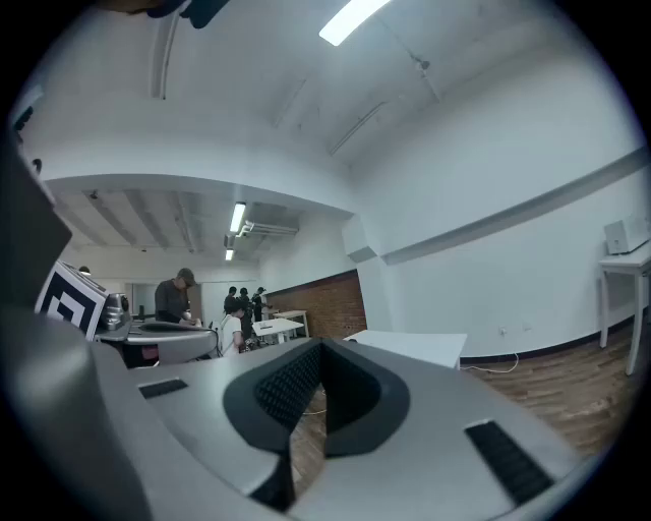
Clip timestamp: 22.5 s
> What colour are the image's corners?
black
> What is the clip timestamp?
22.5 s
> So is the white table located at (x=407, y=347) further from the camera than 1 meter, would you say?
No
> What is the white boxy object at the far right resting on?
table
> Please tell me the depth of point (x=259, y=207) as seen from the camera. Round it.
2.9 meters
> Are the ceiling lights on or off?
switched on
